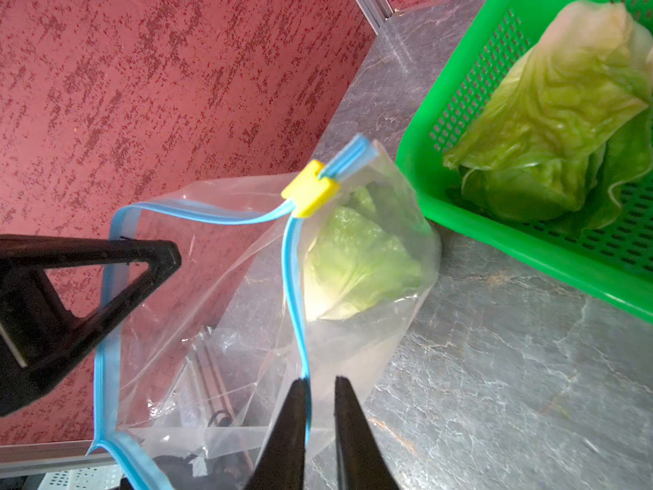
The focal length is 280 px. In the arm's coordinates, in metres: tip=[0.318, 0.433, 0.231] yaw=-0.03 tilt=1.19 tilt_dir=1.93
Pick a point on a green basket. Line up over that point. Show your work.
Green basket: at (640, 262)
Where the gripper would land: (493, 416)
Offset right in the image ≈ 0.123 m
Offset up in the image ≈ 0.087 m
Image right, in the arm's axes = (cos(yaw), sin(yaw)) = (cos(-0.03), sin(-0.03)) = (1.000, -0.030)
Image up, in the arm's axes = (-sin(yaw), cos(yaw)) = (0.030, 1.000)
Move = offset right × image right + offset up × image up = 0.123 × (1.000, -0.030) + 0.087 × (0.030, 1.000) = (0.126, 0.083) m
New position = tip + move = (0.318, 0.433) + (0.126, 0.083) = (0.444, 0.516) m
Distance to move = √(0.126² + 0.083²) = 0.151 m
Already lined up (within 0.02 m)? 0.151 ≥ 0.02, so no
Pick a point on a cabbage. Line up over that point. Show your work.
Cabbage: at (545, 157)
Where the gripper would land: (493, 416)
Offset right in the image ≈ 0.095 m
Offset up in the image ≈ 0.122 m
Image right, in the arm's axes = (cos(yaw), sin(yaw)) = (cos(-0.03), sin(-0.03)) = (1.000, -0.030)
Image up, in the arm's axes = (-sin(yaw), cos(yaw)) = (0.030, 1.000)
Move = offset right × image right + offset up × image up = 0.095 × (1.000, -0.030) + 0.122 × (0.030, 1.000) = (0.099, 0.119) m
New position = tip + move = (0.318, 0.433) + (0.099, 0.119) = (0.417, 0.552) m
Distance to move = √(0.099² + 0.119²) = 0.155 m
Already lined up (within 0.02 m)? 0.155 ≥ 0.02, so no
